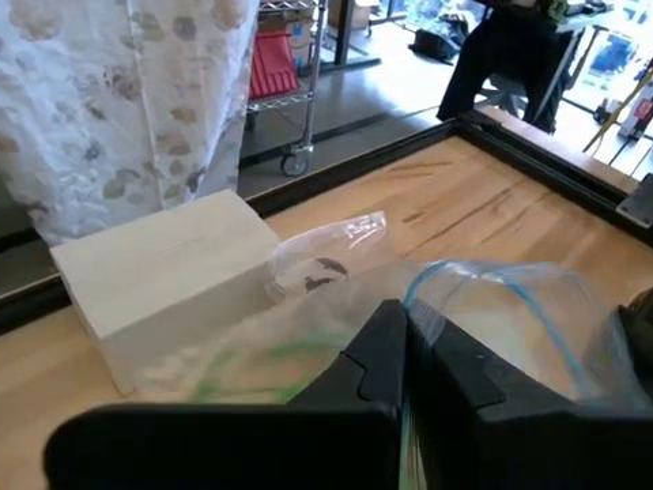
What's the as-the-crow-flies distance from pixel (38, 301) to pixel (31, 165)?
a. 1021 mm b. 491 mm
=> a
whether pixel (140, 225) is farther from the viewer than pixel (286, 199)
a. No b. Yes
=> a
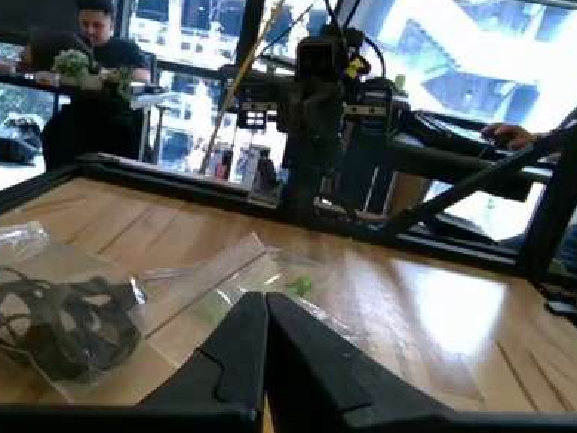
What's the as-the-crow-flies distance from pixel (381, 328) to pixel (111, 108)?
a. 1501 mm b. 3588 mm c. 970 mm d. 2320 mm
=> d
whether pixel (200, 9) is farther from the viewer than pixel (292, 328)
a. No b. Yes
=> b
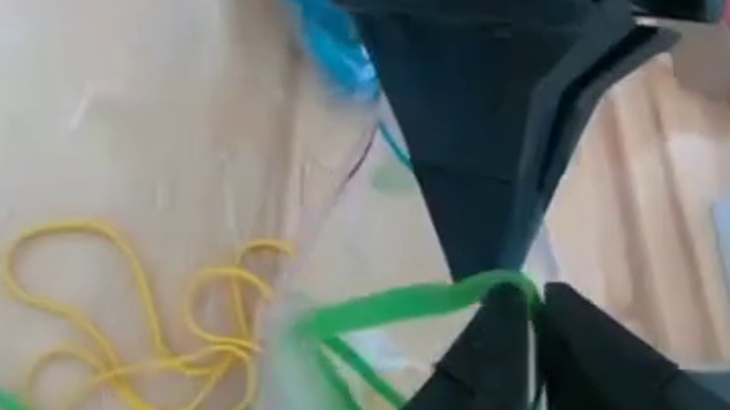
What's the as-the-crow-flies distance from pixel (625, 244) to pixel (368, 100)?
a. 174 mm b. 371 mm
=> a
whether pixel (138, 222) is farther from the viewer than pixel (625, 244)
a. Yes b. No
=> b
